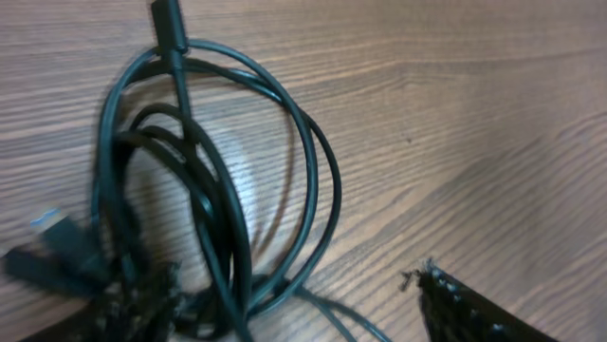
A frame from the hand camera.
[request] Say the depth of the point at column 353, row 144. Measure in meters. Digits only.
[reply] 0.226
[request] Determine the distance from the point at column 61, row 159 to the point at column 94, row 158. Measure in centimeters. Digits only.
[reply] 1.4
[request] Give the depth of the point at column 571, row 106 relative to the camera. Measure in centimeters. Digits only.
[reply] 35.7
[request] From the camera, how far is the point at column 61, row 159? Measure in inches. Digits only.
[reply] 6.1
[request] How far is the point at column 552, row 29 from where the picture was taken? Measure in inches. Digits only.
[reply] 14.9
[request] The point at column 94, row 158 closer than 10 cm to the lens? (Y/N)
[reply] N
